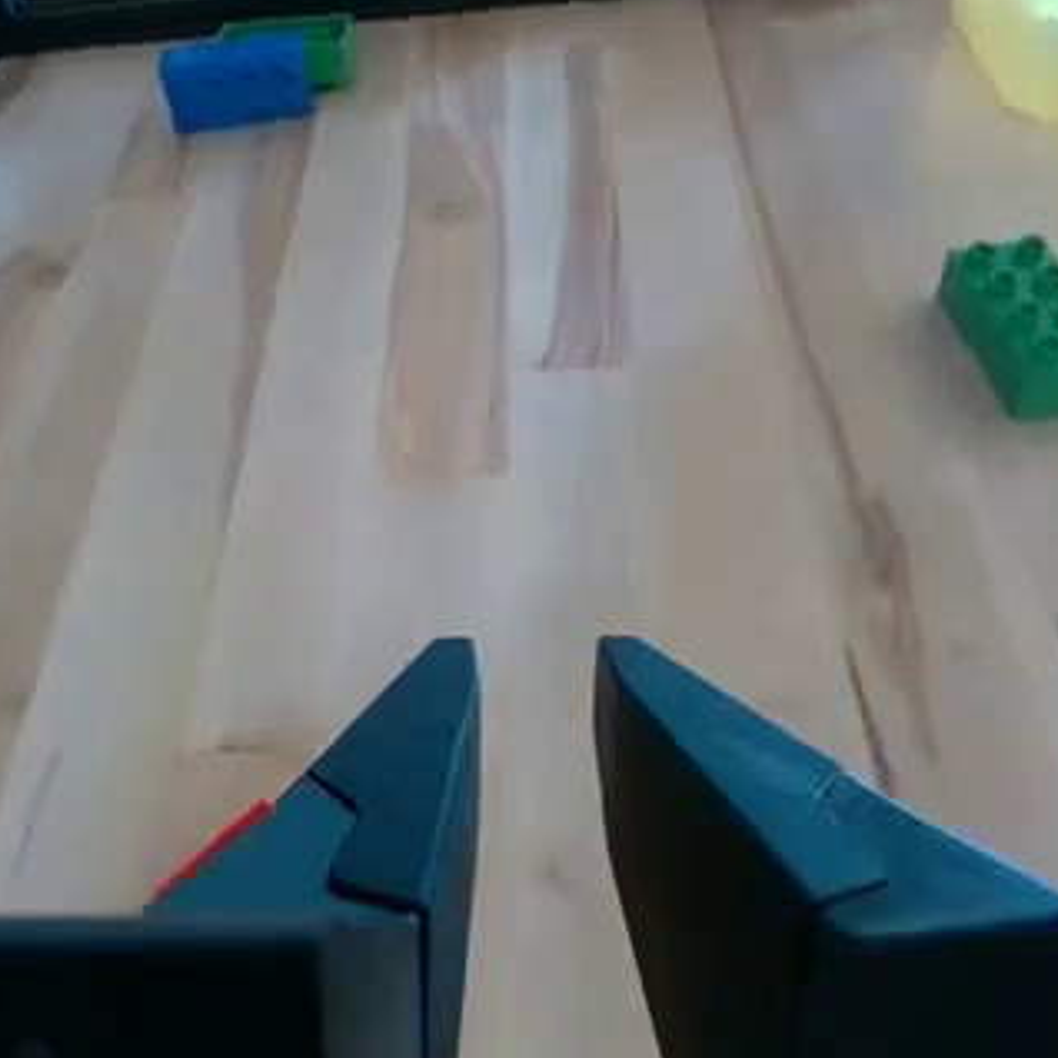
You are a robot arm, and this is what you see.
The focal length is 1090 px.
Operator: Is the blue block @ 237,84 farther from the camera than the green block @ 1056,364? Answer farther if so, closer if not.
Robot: farther
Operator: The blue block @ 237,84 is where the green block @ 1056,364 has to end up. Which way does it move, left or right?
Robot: left
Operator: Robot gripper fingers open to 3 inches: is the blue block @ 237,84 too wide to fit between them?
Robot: no
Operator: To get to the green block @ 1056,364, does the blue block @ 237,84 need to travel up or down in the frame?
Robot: down
